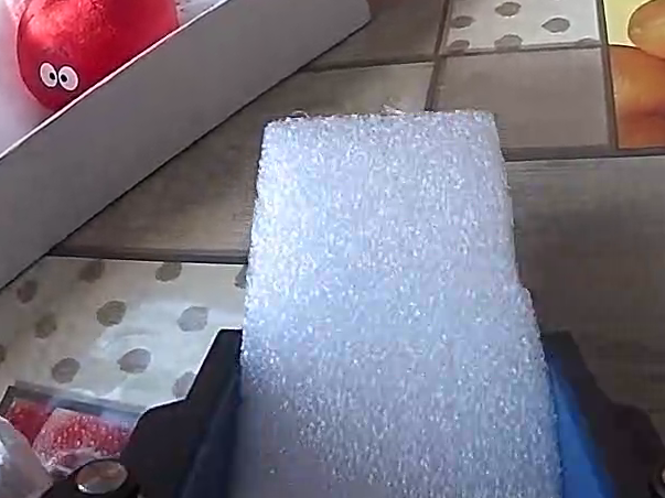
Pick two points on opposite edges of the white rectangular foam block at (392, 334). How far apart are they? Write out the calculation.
Real size ≈ 5.1 cm
Endpoints: (244, 334), (538, 334)
Size in the image = 538 − 244 = 294 px
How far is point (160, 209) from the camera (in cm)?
19.3
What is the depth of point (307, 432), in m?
0.103
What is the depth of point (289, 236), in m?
0.129
